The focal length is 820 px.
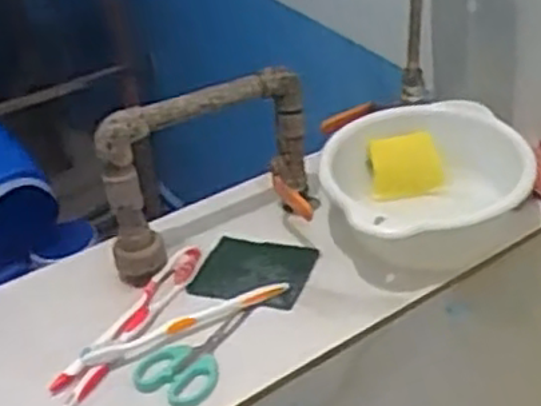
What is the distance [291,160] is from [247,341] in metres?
0.194

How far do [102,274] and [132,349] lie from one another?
0.385 feet

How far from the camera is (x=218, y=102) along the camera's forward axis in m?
0.743

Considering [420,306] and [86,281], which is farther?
[86,281]

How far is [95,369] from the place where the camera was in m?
0.706

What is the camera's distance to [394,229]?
70.0 cm

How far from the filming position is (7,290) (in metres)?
0.818

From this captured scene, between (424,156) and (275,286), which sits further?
(424,156)

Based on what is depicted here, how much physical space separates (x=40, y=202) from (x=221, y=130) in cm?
77.7

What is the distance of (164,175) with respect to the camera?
0.980 metres

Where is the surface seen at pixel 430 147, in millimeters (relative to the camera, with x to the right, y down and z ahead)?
(167, -58, 841)

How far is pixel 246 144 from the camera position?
92.8 cm

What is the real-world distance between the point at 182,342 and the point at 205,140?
0.904 ft

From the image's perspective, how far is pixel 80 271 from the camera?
0.817m

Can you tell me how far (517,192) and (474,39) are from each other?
244 mm

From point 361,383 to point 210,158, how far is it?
0.344 meters

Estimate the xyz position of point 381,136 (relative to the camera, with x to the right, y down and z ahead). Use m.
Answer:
(0.115, -0.068, 0.843)

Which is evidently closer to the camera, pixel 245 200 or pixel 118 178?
pixel 118 178

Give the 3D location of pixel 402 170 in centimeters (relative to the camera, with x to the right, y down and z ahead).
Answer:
(13.9, -3.4, 85.5)

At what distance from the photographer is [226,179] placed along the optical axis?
986 mm

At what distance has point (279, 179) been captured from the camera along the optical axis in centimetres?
80.4
